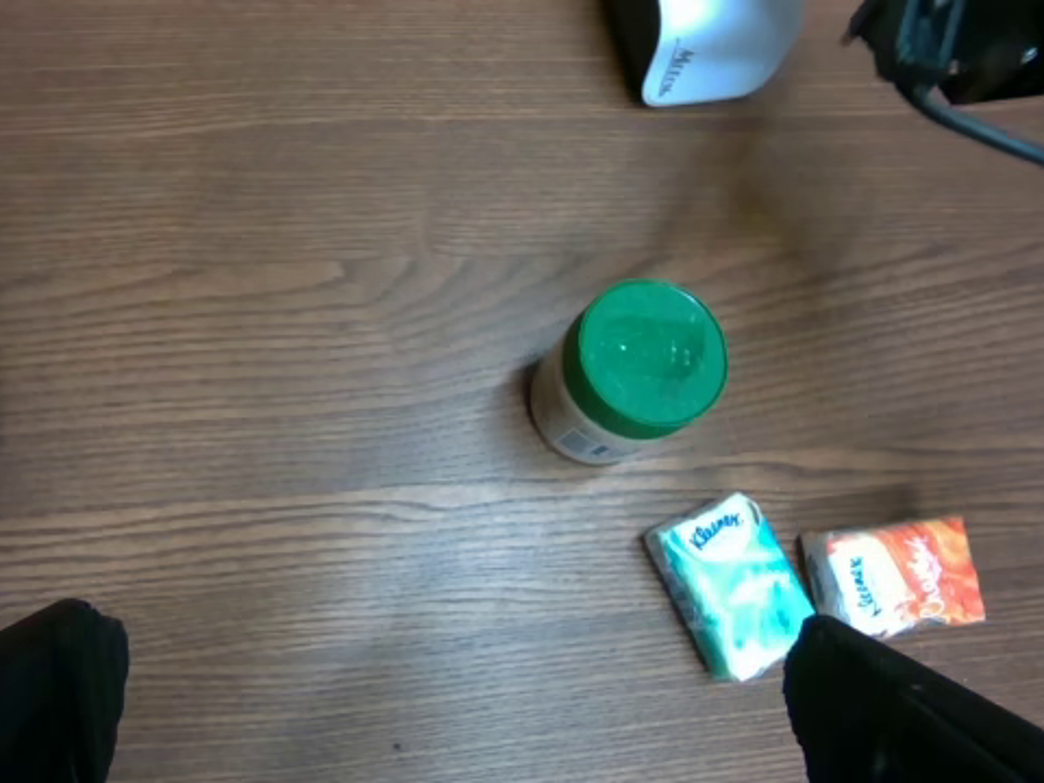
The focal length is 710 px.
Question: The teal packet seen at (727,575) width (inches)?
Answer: About 2.2 inches across.

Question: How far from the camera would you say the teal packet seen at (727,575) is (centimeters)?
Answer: I'd say 32.6 centimeters.

